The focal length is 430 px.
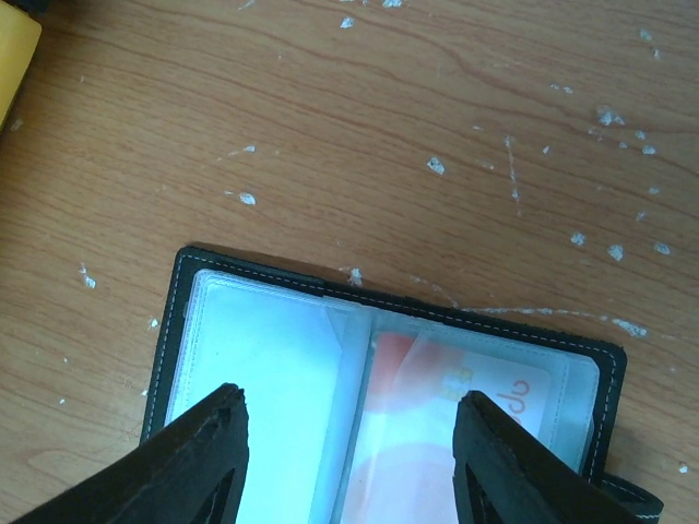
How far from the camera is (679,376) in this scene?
0.134 meters

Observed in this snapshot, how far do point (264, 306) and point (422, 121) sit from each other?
0.082 metres

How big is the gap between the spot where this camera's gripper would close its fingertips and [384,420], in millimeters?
49

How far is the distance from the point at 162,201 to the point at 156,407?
7.8 cm

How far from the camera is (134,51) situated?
16.2 centimetres

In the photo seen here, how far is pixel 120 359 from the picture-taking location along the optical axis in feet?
0.543

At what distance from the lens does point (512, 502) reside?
0.063 meters

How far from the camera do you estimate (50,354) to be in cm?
17.0

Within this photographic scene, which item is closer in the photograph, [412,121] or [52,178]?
[412,121]

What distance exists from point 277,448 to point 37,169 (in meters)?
0.144

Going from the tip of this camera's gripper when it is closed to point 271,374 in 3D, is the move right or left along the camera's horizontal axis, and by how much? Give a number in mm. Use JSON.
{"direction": "left", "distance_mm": 27}

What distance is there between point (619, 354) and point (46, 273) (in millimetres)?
212

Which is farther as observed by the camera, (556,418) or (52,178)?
(52,178)

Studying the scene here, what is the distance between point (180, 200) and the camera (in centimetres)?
16.0

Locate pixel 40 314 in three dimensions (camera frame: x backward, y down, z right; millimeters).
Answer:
(-171, 22, -124)

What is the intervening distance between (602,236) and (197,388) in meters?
0.145

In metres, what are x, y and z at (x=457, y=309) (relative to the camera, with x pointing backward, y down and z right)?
(-0.145, 0.017, 0.037)

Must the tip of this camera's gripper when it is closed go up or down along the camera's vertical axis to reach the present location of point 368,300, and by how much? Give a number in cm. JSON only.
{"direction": "up", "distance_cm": 1.9}

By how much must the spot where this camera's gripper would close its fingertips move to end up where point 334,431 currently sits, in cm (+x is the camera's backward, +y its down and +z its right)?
(-4.5, 2.4, -0.6)

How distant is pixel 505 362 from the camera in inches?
5.20

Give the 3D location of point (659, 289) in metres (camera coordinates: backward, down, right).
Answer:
(-0.135, 0.010, 0.099)

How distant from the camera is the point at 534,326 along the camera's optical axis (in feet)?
0.457

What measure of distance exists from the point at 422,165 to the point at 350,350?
0.067m

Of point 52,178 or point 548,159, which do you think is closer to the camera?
point 548,159

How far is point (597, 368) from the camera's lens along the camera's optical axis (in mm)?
130
